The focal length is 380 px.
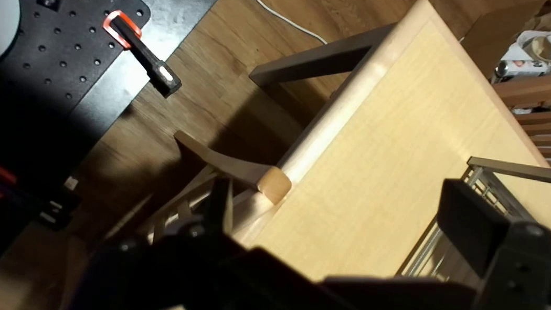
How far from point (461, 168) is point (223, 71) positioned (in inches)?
37.18

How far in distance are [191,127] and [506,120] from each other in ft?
3.217

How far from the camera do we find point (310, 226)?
55.1 cm

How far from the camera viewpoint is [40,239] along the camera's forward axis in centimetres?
122.3

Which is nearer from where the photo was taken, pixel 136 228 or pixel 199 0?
pixel 199 0

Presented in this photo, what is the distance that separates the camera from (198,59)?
1.335m

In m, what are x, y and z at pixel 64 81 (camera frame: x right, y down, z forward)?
(-0.247, -0.087, 0.442)

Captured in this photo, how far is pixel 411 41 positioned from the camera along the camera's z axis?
57.7cm

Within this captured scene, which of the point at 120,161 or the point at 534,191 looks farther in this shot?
the point at 120,161

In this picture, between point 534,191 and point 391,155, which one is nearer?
point 391,155

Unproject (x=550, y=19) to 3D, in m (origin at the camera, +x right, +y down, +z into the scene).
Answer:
(1.077, -0.531, 1.540)

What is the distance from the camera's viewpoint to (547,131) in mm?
827

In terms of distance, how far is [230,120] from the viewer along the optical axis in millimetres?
1414

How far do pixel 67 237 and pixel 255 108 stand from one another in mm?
780

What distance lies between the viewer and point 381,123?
57.0cm

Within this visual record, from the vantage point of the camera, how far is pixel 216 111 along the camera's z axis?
1.388m

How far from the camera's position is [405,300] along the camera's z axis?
9.0cm

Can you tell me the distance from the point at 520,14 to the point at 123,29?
174.5cm

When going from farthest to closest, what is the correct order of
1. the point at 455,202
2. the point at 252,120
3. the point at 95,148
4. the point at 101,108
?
the point at 252,120 → the point at 95,148 → the point at 101,108 → the point at 455,202

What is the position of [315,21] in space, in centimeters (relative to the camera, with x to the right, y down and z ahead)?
(15.4, -51.6, 149.1)

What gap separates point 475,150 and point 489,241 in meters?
0.578

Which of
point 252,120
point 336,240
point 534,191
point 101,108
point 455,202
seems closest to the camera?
point 455,202

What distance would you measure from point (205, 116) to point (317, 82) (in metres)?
0.469
